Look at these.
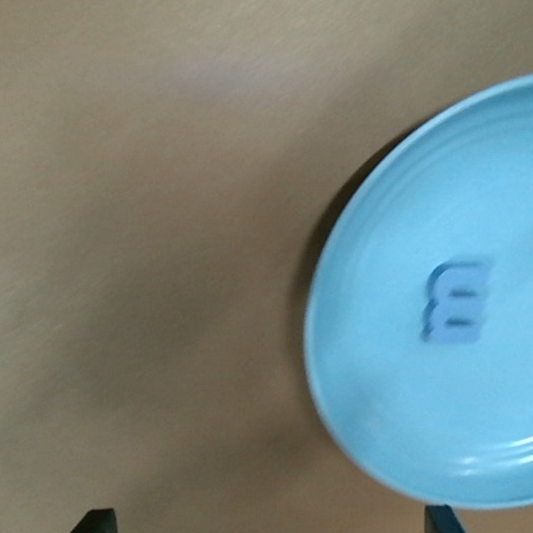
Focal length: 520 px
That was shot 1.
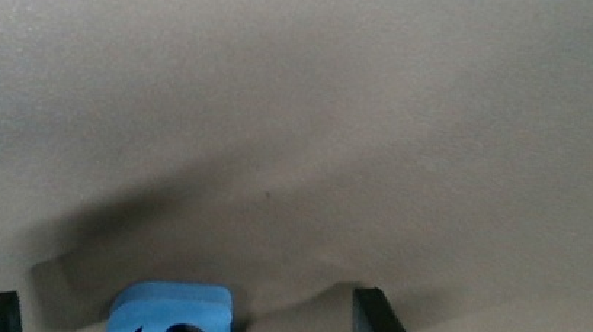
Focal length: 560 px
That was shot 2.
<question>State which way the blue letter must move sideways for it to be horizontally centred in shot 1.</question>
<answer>Left</answer>
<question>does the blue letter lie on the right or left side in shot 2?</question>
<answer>Left</answer>
